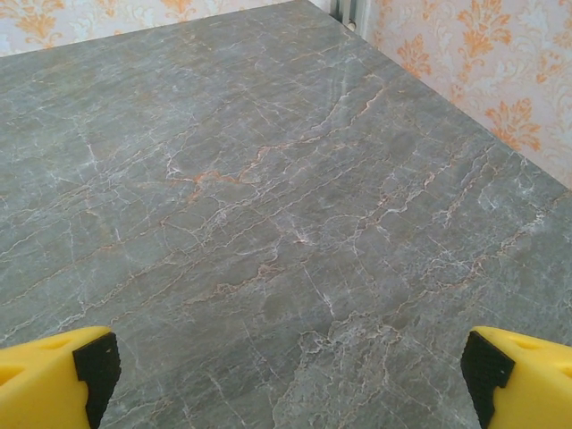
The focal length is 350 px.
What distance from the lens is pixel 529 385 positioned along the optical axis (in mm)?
69

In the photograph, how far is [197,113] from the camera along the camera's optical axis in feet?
0.917

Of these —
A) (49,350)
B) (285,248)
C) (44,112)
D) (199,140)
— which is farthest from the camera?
(44,112)

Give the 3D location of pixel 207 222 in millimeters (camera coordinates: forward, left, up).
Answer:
(206, 48, -7)

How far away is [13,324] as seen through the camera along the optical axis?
16.7 centimetres

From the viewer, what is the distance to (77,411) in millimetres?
77

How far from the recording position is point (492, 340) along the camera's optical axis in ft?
0.267

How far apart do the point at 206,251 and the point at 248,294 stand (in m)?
0.037

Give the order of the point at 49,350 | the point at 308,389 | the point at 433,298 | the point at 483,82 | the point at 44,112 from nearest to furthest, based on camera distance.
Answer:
1. the point at 49,350
2. the point at 308,389
3. the point at 433,298
4. the point at 44,112
5. the point at 483,82

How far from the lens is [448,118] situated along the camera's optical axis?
0.881 ft

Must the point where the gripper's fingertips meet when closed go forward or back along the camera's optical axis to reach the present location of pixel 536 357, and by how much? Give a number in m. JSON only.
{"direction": "back", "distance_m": 0.021}

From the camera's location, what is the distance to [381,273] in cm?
18.2

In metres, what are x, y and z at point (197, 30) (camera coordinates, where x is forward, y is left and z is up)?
(0.383, 0.102, 0.199)

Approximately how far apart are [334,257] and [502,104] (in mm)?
230

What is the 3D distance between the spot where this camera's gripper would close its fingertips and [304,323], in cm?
7.4

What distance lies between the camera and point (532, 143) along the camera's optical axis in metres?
0.286

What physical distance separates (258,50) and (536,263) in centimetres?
29.9

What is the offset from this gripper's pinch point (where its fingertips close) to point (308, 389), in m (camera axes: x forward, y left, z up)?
(0.053, -0.008, -0.040)

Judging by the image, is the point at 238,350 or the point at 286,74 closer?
the point at 238,350

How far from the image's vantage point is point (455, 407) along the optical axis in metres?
0.141

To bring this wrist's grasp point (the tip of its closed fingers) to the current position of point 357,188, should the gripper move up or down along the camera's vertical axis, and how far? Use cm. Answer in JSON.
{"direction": "up", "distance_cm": 5.0}

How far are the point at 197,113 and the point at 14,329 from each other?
185mm

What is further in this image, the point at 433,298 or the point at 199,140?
the point at 199,140

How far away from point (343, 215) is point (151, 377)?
129 millimetres

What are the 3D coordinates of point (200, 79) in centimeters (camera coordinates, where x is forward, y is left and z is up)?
(31.4, 8.0, 12.0)

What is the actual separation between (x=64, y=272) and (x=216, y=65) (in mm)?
230

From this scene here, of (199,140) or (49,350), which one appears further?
(199,140)
